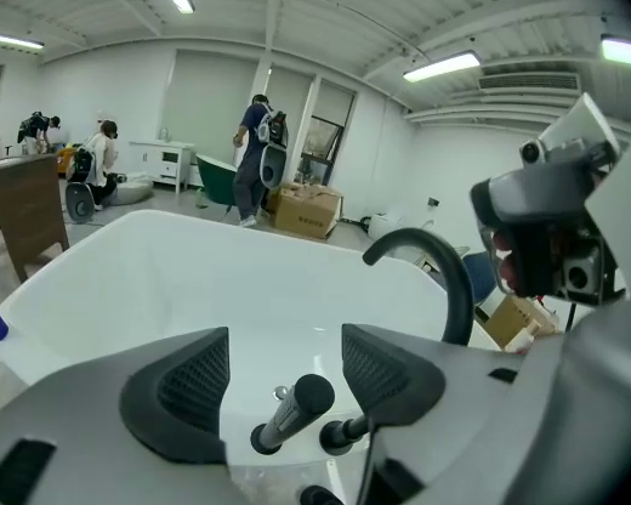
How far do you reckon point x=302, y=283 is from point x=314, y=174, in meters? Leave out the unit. 3.21
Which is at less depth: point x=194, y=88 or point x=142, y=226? point x=142, y=226
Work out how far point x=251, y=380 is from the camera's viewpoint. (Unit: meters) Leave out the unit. 0.63
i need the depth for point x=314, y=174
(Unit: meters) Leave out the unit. 3.55
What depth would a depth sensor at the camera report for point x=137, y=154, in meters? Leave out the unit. 1.78
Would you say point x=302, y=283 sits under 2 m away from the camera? Yep
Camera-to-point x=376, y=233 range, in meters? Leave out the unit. 3.35
